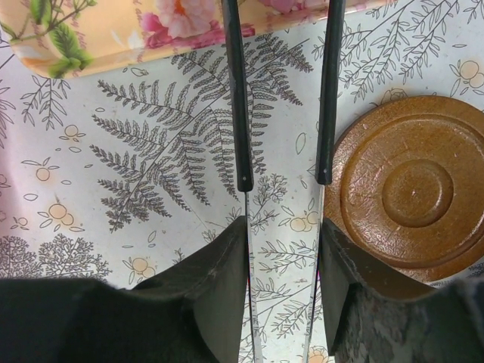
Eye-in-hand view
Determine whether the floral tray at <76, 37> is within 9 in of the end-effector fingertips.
Yep
